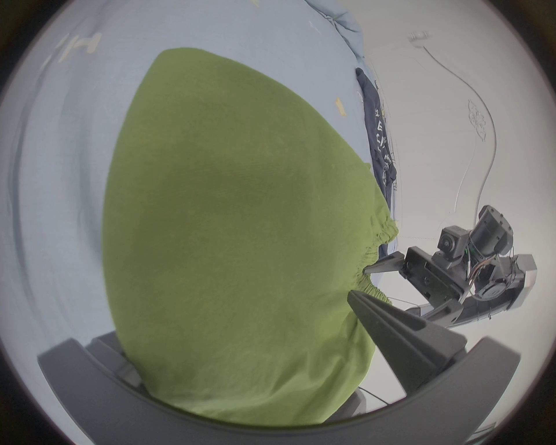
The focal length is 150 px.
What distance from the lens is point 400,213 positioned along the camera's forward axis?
65.4 centimetres

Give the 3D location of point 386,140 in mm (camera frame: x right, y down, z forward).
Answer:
(438, -332, 477)

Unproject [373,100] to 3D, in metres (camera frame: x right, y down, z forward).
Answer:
(0.305, -0.388, 0.342)

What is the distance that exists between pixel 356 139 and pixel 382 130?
30.4 centimetres

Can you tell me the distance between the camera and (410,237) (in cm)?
62.5

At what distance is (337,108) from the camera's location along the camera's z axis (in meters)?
0.20

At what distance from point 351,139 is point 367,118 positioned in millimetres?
197

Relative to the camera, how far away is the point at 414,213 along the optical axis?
0.60 meters

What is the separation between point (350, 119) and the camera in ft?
0.78

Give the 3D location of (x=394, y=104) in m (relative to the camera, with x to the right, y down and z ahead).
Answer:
(0.687, -0.698, 0.590)

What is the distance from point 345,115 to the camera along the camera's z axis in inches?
8.75

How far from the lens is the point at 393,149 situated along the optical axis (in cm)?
63.6

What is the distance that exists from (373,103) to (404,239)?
67.3 cm

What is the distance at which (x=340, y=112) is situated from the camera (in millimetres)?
207

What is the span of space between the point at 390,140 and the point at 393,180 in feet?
1.04

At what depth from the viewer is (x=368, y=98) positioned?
0.33 meters
